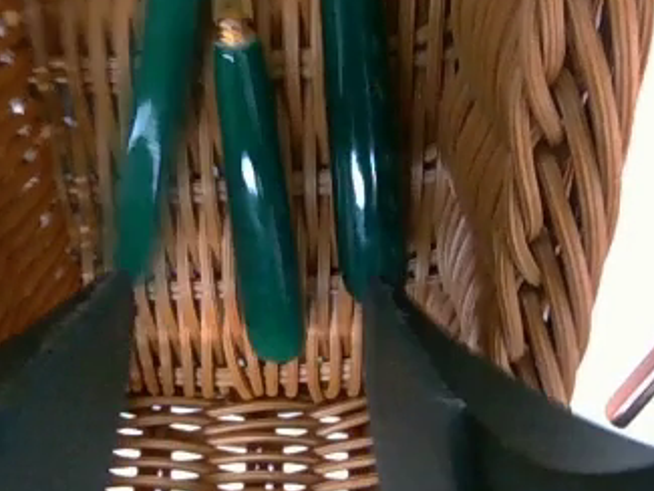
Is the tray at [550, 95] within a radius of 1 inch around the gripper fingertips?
No
